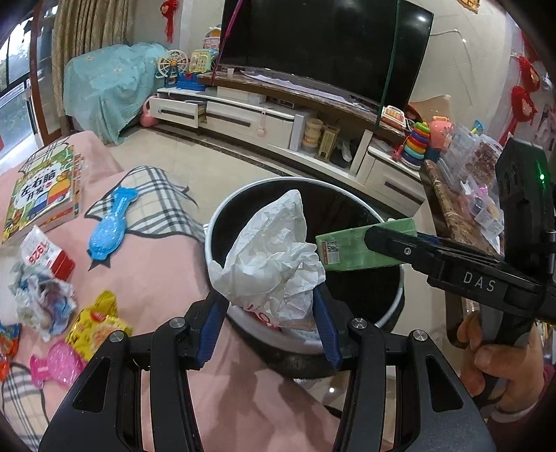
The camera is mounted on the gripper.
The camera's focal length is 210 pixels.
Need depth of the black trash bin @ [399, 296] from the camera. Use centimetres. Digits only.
16.2
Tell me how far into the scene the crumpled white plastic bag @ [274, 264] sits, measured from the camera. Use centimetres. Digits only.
9.6
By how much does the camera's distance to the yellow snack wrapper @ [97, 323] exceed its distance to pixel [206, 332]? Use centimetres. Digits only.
2.9
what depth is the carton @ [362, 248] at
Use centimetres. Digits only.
15.3
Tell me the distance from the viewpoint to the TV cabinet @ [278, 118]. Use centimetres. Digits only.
104.3
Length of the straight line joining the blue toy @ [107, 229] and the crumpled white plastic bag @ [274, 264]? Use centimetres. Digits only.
20.0
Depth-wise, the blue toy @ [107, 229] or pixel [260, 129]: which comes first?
blue toy @ [107, 229]
